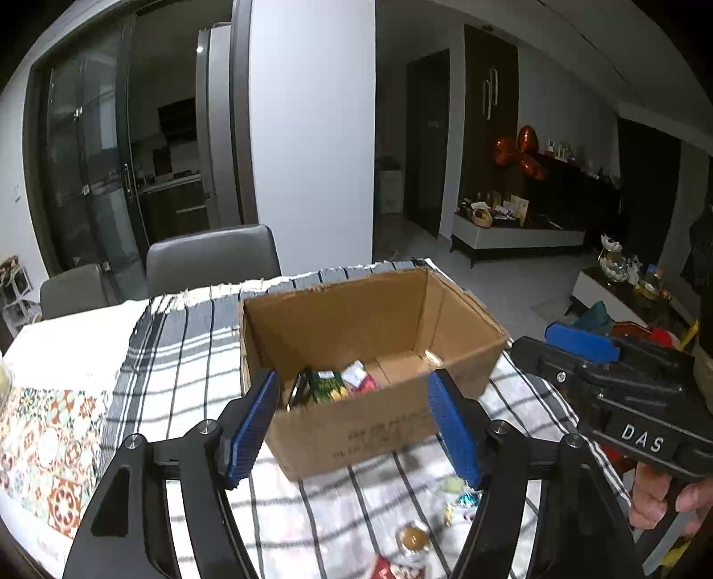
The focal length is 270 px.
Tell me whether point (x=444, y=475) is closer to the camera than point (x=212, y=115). Yes
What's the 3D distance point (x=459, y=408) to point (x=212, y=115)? 1596 millimetres
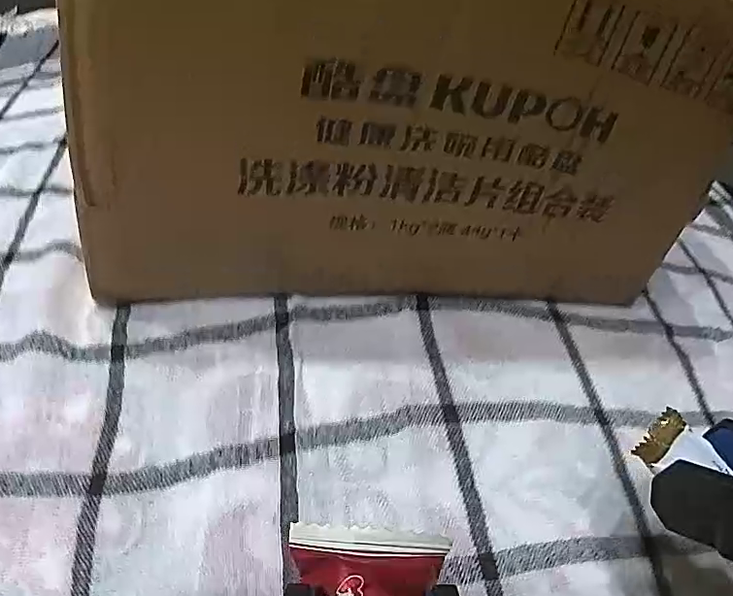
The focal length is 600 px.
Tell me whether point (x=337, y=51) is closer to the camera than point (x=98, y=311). Yes
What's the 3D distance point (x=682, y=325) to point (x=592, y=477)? 121 millimetres
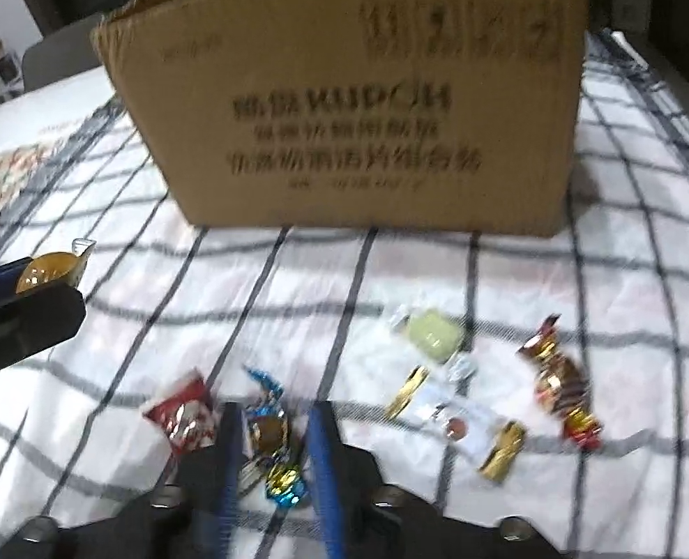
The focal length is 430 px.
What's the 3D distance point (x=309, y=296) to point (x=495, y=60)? 150 millimetres
